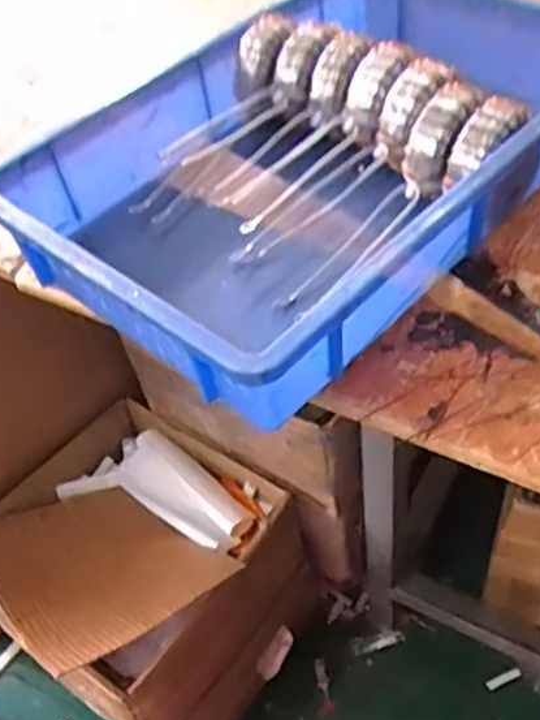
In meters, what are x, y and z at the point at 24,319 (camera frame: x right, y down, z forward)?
(-0.283, -0.045, 0.891)

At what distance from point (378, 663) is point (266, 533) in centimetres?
35.0

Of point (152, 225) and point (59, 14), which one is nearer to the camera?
point (152, 225)

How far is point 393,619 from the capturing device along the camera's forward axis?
3.729ft

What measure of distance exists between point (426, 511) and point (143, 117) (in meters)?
0.716

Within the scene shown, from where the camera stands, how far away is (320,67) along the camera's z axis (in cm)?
59.3

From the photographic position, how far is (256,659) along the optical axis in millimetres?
1011

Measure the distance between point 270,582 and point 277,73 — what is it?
611mm

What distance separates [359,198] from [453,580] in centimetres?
64.3

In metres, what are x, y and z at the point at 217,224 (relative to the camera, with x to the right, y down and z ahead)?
(-0.038, -0.098, 0.566)

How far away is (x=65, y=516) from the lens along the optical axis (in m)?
0.999

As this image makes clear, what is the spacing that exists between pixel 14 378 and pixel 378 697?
0.678 meters

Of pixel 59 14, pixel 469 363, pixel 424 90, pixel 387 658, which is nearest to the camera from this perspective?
pixel 469 363

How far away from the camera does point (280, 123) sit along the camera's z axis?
59.3cm

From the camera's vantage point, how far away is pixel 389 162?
0.566m

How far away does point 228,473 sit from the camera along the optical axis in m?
0.993

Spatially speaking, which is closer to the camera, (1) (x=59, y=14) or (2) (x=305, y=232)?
(2) (x=305, y=232)

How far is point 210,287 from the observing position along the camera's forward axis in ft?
1.797

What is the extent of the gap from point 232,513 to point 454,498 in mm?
311

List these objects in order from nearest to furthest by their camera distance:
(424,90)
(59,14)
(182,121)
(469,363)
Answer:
(469,363), (424,90), (182,121), (59,14)

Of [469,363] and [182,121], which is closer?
[469,363]

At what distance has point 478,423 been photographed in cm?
45.8

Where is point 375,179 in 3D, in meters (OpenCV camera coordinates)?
(0.078, -0.132, 0.567)
